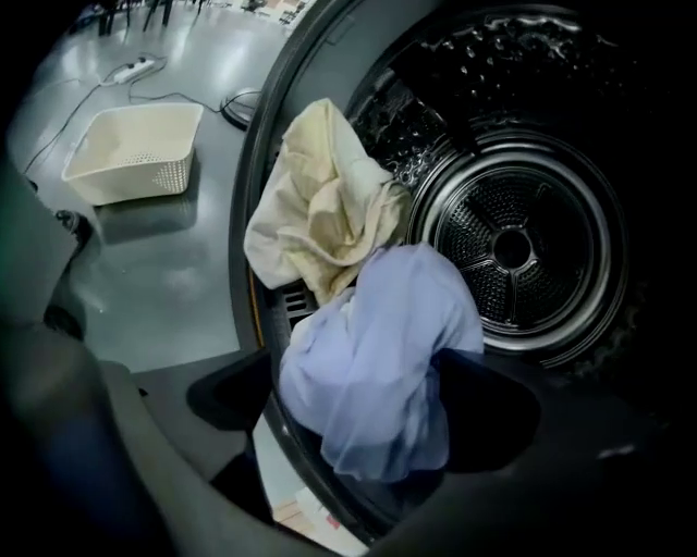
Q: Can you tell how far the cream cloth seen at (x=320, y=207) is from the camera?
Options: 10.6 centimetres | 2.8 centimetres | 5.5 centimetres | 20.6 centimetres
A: 10.6 centimetres
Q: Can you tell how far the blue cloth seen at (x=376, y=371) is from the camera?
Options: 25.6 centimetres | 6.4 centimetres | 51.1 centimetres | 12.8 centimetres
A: 6.4 centimetres
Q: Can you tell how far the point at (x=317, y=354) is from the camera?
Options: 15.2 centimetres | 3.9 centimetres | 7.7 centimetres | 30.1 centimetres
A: 7.7 centimetres
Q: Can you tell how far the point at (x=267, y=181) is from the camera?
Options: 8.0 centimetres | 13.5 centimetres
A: 13.5 centimetres
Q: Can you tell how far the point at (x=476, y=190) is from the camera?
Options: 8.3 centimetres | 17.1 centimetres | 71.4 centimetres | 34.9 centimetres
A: 34.9 centimetres
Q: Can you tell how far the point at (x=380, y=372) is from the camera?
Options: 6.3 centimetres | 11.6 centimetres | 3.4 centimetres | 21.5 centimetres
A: 6.3 centimetres
